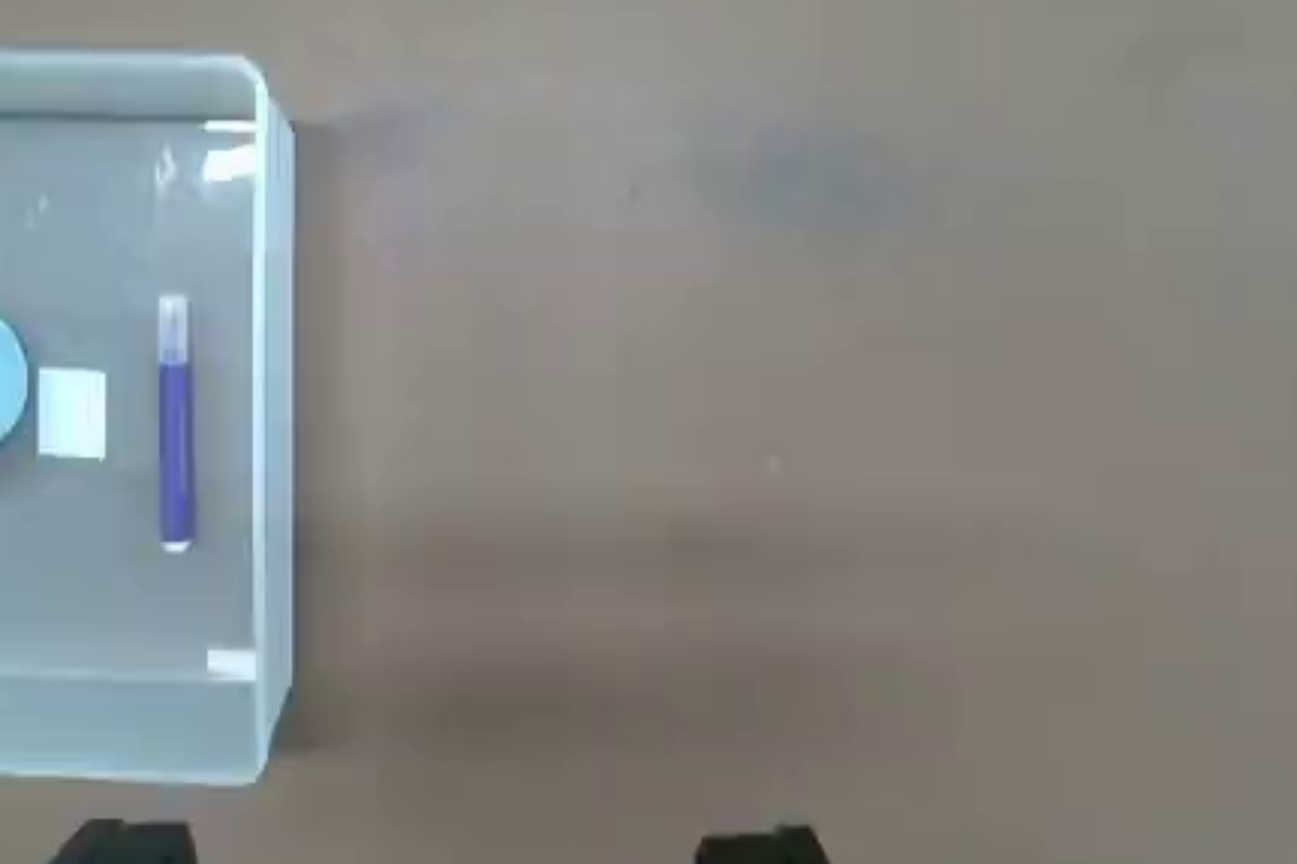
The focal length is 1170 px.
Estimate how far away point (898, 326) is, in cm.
59.9
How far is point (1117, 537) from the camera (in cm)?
61.5
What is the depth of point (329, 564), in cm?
61.9
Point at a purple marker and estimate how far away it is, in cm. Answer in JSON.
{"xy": [176, 335], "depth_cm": 60.0}
